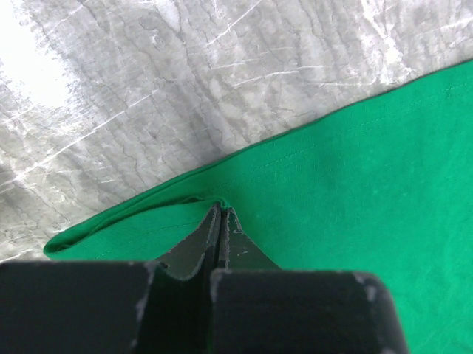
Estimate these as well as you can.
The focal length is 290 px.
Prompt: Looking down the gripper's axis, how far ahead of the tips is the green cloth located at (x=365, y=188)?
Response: 4.2 centimeters

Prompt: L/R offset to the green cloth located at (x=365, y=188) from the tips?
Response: right 9.6 centimeters

